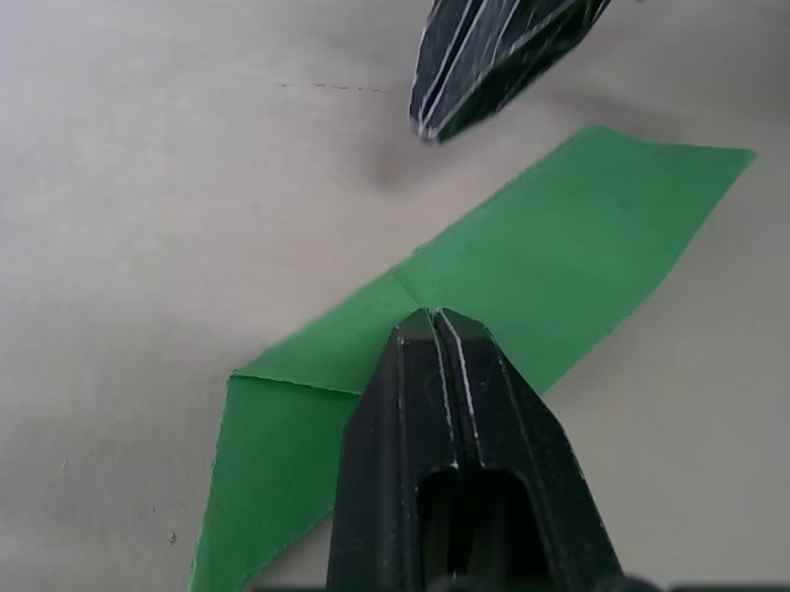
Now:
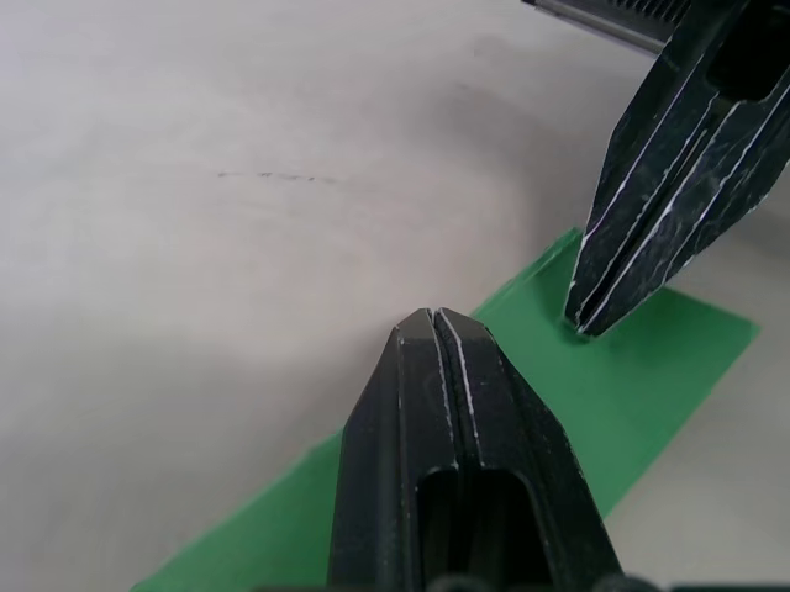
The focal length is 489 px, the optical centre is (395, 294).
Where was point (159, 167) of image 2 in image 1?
[233, 87]
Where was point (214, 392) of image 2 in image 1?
[289, 247]
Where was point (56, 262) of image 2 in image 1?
[159, 158]
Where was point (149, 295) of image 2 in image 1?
[234, 180]
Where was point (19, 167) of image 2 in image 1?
[121, 89]
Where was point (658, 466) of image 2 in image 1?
[647, 306]
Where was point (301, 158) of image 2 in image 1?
[350, 78]
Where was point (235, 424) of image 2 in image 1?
[307, 268]
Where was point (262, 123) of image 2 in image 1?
[315, 52]
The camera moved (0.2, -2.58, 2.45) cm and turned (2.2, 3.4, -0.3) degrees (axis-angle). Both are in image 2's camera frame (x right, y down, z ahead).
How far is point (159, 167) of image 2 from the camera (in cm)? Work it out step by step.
Same point in image 1: (233, 87)
Lens distortion: small
Without the rotation = (233, 87) rotated by (-2.2, -3.4, 0.3) degrees = (204, 104)
Disparity in y = 104 - 167 = -63 px
Pixels from centre = 104 - 294 = -190 px
Depth = (focal length · move down - pixels from centre · move ahead) / disparity = (489 · (-2.58) - (-190) · 2.45) / (-63) = (-1261.62 - (-465.5)) / (-63) = -796.12 / (-63) = 12.6 cm
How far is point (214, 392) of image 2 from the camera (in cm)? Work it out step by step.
Same point in image 1: (289, 247)
Lens distortion: small
Without the rotation = (289, 247) rotated by (-2.2, -3.4, 0.3) degrees = (259, 265)
Disparity in y = 265 - 392 = -127 px
Pixels from centre = 265 - 294 = -29 px
Depth = (focal length · move down - pixels from centre · move ahead) / disparity = (489 · (-2.58) - (-29) · 2.45) / (-127) = (-1261.62 - (-71.05)) / (-127) = -1190.57 / (-127) = 9.4 cm
